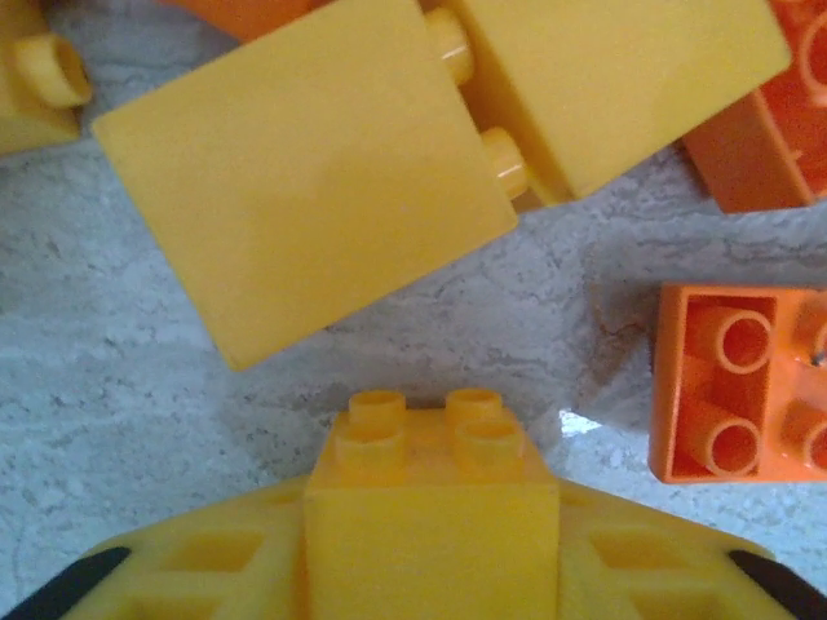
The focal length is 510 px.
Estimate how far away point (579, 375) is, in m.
0.10
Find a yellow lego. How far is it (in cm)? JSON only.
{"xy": [44, 83], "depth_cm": 7.0}
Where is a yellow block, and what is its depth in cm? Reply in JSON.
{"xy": [308, 173], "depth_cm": 5.7}
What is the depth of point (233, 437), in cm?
9.1
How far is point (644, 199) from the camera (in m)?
0.09
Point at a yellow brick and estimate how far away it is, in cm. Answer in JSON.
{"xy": [432, 504], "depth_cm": 6.2}
